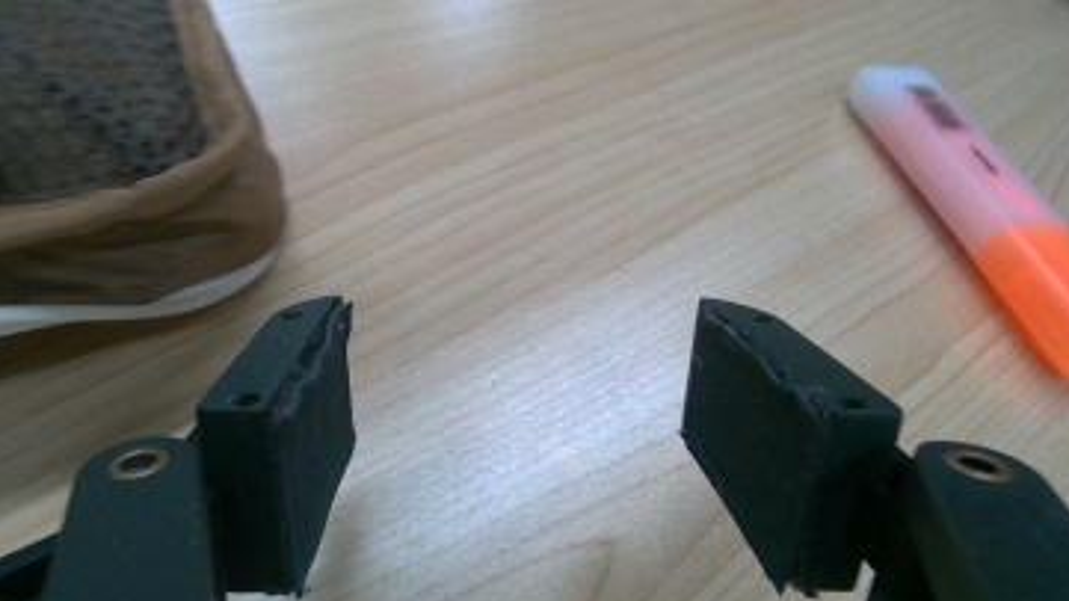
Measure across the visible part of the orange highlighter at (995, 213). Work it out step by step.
Real size ≈ 2.4 cm
Edge pixels: (960, 241), (1031, 187)
Apparent size = √((1031 - 960)² + (241 - 187)²) = 89 px
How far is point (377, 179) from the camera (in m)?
0.18
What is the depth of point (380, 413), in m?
0.14
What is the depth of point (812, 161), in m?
0.20
